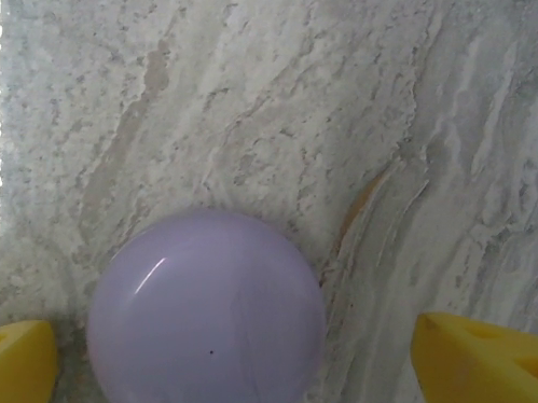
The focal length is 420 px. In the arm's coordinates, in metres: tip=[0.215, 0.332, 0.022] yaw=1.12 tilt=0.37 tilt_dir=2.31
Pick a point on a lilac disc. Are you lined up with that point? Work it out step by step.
Lilac disc: pixel (207, 332)
Going straight down, the gripper lands at: (233, 336)
Offset right in the image: about -0.006 m
Offset up in the image: about 0.006 m
Image right, in the arm's axes = (cos(yaw), sin(yaw)) = (cos(1.12), sin(1.12)) = (0.436, 0.900)
Image up, in the arm's axes = (-sin(yaw), cos(yaw)) = (-0.900, 0.436)
Move = offset right * image right + offset up * image up = -0.006 * (0.436, 0.900) + 0.006 * (-0.900, 0.436) = (-0.008, -0.003) m
New position = tip + move = (0.215, 0.332) + (-0.008, -0.003) = (0.207, 0.329) m
Distance to move = sqrt((-0.008)^2 + (-0.003)^2) = 0.009 m
Lined up (within 0.02 m)? 0.009 < 0.02, so yes
